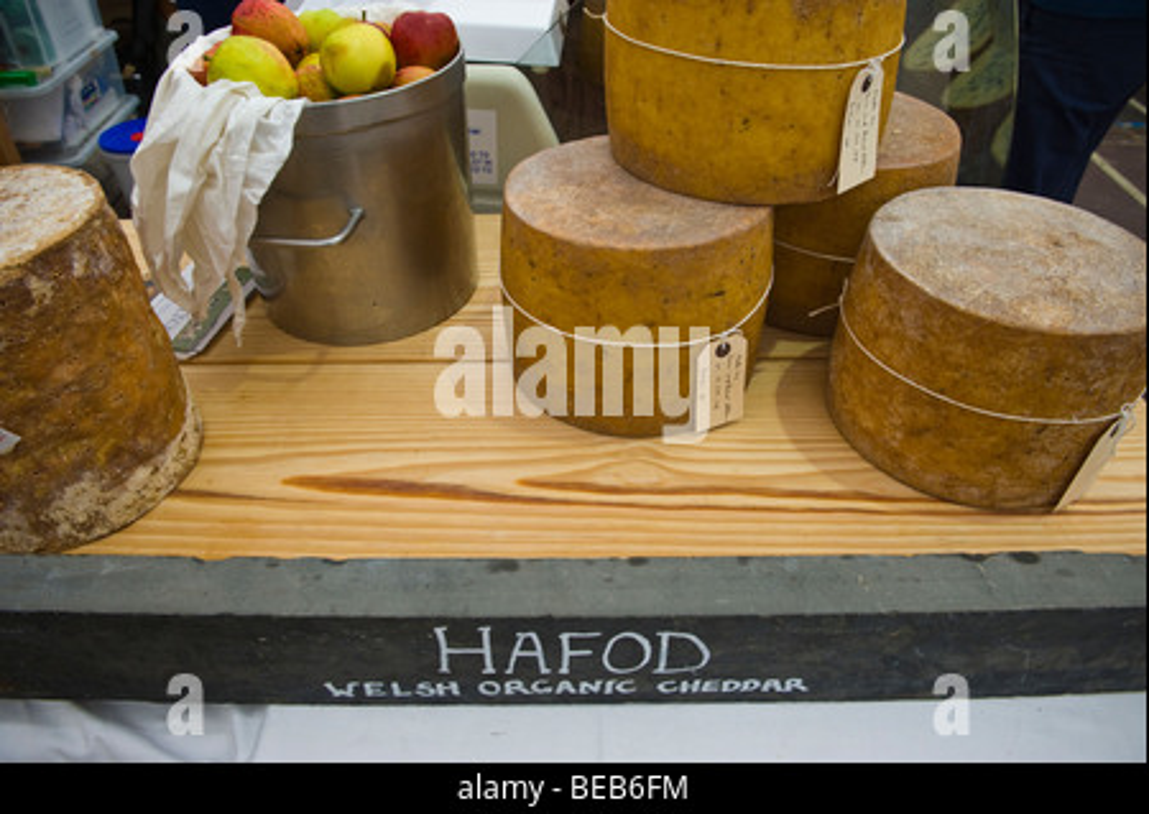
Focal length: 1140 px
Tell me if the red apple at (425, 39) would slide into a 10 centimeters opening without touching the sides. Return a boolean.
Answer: True
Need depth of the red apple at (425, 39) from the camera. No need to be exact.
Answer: 129 centimeters
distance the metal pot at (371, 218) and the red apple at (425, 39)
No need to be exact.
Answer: 21 centimeters
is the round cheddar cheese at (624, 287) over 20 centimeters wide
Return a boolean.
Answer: True
